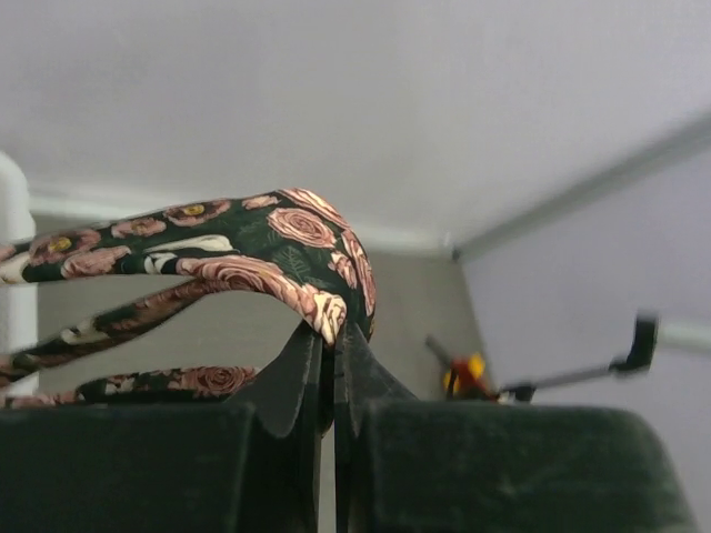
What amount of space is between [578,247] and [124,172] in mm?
690

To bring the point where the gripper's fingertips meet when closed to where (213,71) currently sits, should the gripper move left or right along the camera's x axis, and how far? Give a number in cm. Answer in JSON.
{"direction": "left", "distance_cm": 11.1}

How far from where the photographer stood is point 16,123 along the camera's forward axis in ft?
1.324

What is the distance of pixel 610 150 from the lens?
706 mm

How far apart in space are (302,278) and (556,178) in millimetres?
714

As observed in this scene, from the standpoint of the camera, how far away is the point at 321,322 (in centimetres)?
12.4

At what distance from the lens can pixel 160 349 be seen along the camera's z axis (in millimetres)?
520

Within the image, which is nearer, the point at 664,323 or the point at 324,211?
the point at 324,211

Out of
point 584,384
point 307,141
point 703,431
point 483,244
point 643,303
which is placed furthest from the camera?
point 483,244

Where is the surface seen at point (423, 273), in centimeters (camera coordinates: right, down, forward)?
(12.2, 1.3, 87.1)

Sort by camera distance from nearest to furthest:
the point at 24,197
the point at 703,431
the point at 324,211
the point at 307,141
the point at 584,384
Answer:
the point at 324,211
the point at 24,197
the point at 307,141
the point at 703,431
the point at 584,384

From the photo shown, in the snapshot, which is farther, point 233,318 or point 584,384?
point 584,384

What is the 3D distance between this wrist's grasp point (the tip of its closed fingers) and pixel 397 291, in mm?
665

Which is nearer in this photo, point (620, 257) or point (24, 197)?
point (24, 197)

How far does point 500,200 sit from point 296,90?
460 millimetres

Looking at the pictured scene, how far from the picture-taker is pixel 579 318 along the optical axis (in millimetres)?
792

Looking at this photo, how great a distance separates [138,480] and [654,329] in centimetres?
59.4

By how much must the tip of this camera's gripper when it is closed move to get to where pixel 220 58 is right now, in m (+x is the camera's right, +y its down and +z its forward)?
(-0.102, -0.190, 0.240)

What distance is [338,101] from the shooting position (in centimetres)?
47.3

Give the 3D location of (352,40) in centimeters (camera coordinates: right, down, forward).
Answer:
(-0.3, -19.1, 40.5)

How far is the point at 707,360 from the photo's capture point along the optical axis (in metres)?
0.658

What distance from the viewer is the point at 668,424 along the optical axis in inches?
27.06

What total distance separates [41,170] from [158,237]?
1.384ft

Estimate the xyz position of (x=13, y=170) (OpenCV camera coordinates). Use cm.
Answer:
(-28.6, -8.1, 38.6)

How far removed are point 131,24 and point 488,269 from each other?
0.743 m

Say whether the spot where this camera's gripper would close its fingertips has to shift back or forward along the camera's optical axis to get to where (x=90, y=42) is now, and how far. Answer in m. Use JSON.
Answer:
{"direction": "forward", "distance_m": 0.198}

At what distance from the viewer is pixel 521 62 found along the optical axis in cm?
48.1
